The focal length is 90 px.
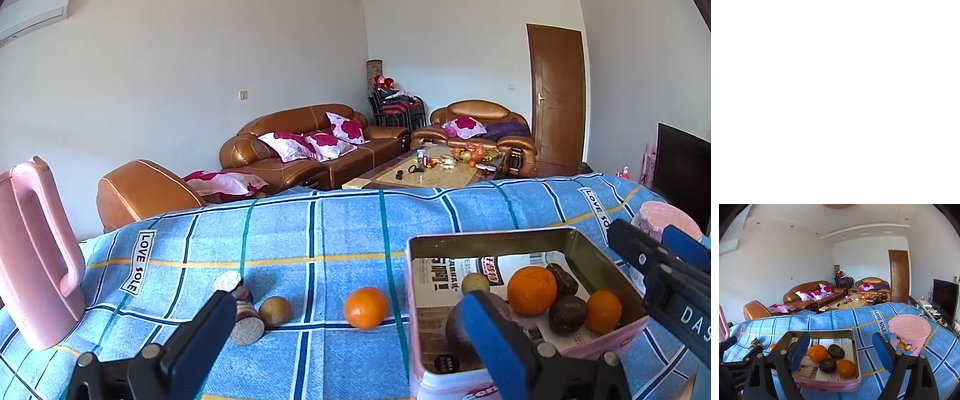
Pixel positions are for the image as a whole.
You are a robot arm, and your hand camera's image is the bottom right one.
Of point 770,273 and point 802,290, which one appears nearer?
point 770,273

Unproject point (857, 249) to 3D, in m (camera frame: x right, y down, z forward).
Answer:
(0.770, -2.687, 3.623)

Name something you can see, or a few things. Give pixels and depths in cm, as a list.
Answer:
- tin box [824,332]: 24.6 cm
- pink lidded cup [909,333]: 13.5 cm

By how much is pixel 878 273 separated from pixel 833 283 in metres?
2.114

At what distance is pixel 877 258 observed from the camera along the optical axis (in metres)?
3.398

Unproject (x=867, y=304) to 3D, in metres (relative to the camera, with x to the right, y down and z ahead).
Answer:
(0.484, -0.061, 1.582)

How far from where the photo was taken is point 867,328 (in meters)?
0.275

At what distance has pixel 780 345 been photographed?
200 millimetres

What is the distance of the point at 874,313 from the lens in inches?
11.90

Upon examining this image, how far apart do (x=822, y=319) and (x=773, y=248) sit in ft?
9.141

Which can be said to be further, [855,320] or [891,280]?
[891,280]

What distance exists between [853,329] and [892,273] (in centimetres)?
406.6

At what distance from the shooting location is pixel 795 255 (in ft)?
7.725

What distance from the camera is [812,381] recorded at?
10.4 cm

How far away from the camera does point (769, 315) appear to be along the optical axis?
34.34 inches

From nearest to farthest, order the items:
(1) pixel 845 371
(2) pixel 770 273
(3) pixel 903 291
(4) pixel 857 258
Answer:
(1) pixel 845 371 < (2) pixel 770 273 < (3) pixel 903 291 < (4) pixel 857 258

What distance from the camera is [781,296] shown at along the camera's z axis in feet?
7.110

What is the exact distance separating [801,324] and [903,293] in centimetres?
431.2
